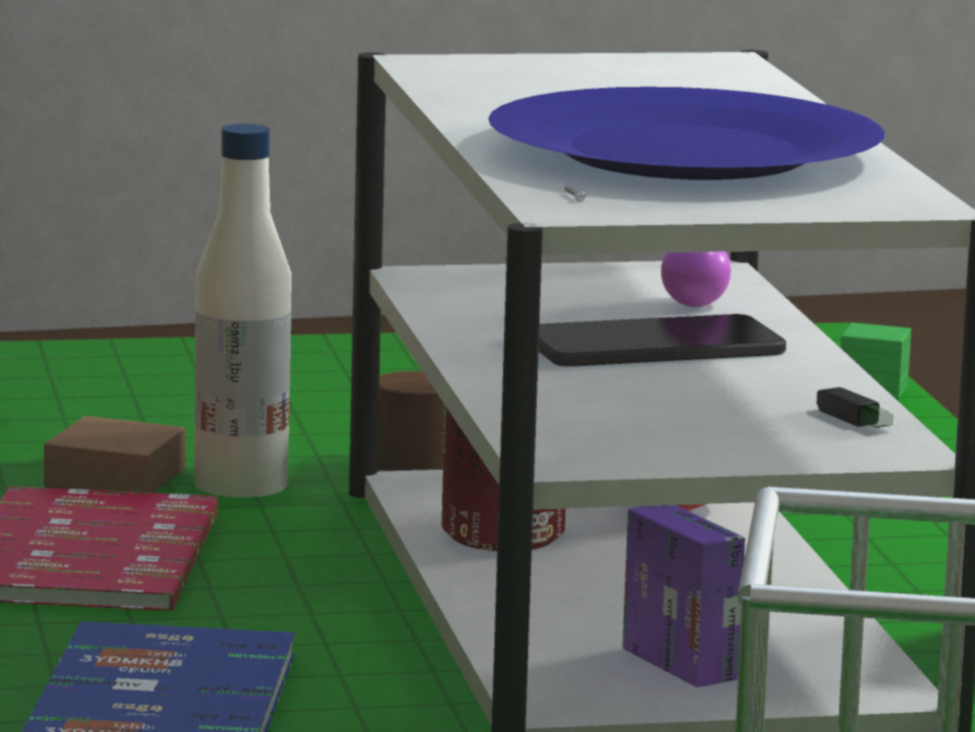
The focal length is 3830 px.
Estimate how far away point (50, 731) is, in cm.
197.4
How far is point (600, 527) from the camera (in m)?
2.333
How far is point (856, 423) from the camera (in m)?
2.075
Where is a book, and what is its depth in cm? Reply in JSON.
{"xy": [100, 546], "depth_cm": 228.0}
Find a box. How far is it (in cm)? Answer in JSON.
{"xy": [114, 456], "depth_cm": 241.0}
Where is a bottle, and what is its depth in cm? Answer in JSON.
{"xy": [243, 332], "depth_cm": 239.2}
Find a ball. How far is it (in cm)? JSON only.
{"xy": [696, 276], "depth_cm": 229.7}
